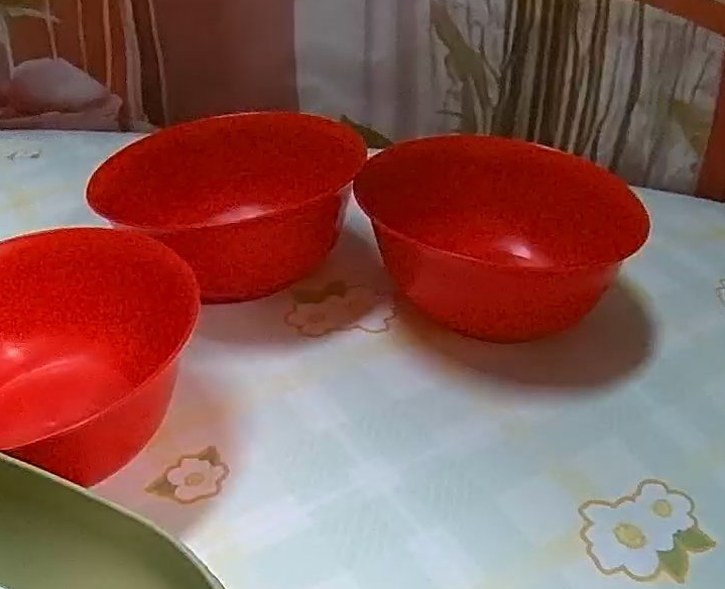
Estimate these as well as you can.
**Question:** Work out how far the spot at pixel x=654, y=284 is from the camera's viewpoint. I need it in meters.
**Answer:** 0.343 meters

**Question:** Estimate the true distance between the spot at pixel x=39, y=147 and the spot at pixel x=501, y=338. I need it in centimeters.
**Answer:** 35.3 centimeters

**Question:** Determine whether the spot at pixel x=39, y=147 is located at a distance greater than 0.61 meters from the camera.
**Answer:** nope

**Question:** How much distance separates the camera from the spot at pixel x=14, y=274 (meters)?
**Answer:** 0.262 meters

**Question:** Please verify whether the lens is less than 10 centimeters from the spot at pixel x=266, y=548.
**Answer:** nope

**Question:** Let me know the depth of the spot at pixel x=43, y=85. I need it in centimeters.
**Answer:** 58.6 centimeters

